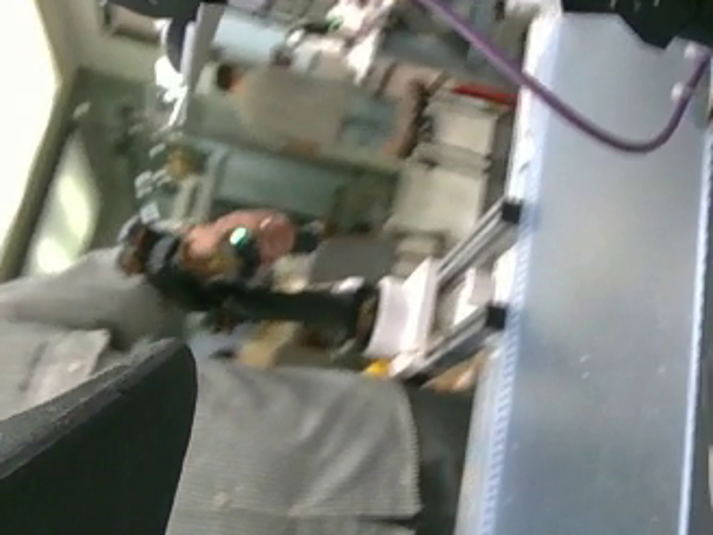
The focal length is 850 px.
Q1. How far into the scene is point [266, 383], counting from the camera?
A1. About 44.2 in.

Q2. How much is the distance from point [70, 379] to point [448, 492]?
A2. About 19.0 in.

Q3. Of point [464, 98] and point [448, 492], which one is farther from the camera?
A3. Point [464, 98].

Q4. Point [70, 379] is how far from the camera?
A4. About 42.2 in.

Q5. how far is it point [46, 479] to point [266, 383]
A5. About 40.7 in.

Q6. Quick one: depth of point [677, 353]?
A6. About 20.6 in.

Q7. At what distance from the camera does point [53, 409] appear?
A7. About 4.4 in.

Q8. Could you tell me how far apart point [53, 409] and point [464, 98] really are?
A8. About 162.8 in.

